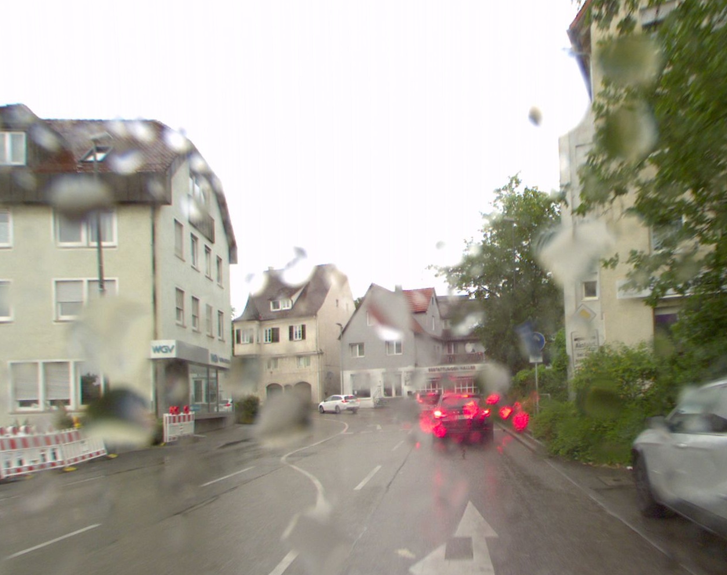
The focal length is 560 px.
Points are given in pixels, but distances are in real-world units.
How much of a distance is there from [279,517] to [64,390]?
60.3 ft

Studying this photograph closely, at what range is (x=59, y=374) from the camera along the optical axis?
73.7ft

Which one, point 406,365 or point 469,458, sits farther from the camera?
point 406,365

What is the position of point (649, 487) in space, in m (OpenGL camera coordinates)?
(3.30, -2.23, -5.86)

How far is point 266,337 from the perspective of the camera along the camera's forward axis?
5967 centimetres

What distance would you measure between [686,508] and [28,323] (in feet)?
77.6

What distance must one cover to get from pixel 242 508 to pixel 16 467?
884 centimetres

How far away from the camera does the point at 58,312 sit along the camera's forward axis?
2298 centimetres

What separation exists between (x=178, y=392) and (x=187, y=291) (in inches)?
183

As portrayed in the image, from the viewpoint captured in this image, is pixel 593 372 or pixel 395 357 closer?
pixel 593 372

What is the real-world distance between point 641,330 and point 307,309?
149ft

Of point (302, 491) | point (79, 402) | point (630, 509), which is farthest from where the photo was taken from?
point (79, 402)

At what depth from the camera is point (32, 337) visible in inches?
892

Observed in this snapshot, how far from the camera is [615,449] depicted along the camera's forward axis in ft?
32.1

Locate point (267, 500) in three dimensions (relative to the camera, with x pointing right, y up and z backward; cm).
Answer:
(-144, -318, -840)

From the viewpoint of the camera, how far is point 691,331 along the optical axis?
8134mm

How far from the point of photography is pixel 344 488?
29.1 feet

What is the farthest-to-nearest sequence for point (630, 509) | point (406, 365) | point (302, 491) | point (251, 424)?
point (406, 365), point (251, 424), point (302, 491), point (630, 509)

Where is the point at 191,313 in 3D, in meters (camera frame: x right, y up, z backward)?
(-7.34, -1.26, -25.86)

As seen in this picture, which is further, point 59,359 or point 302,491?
point 59,359

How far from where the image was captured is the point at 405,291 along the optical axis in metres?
59.5

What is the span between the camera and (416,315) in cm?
5630

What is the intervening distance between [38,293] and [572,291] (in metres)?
20.5
